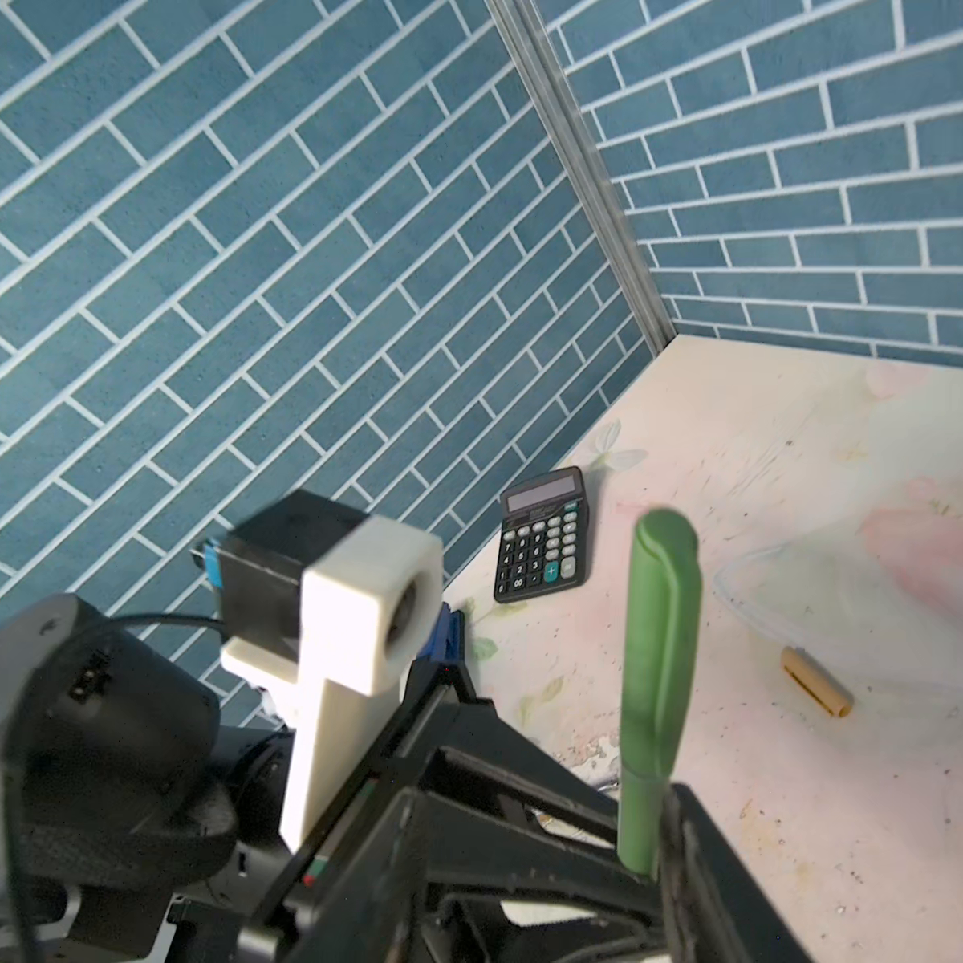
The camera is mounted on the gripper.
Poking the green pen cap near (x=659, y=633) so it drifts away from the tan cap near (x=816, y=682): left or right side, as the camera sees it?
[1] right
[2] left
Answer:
1
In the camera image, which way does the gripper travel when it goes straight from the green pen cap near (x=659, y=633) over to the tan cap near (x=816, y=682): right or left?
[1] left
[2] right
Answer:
2
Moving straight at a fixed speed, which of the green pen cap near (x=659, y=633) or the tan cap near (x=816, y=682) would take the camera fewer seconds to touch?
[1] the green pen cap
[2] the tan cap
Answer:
1
